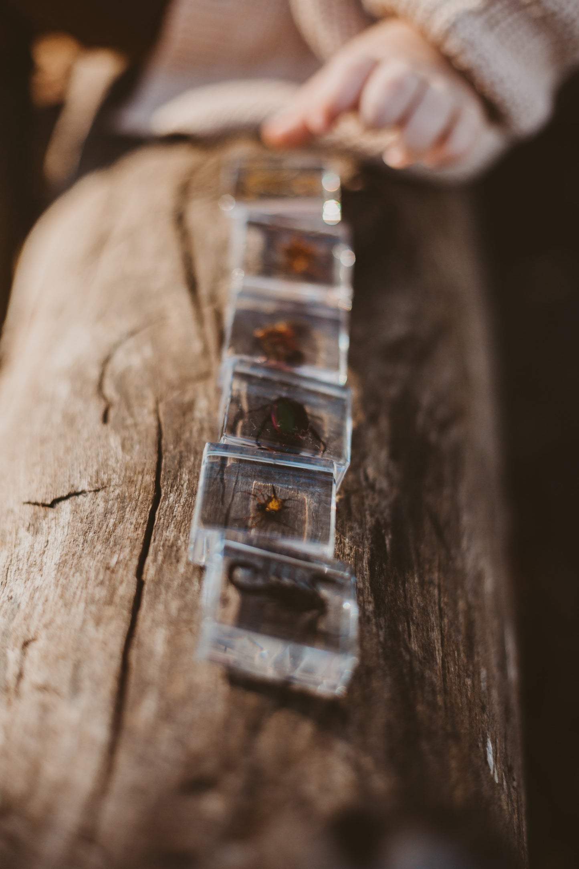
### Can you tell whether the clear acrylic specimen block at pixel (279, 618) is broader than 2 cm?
Yes.

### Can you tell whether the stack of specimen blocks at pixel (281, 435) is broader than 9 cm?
No.

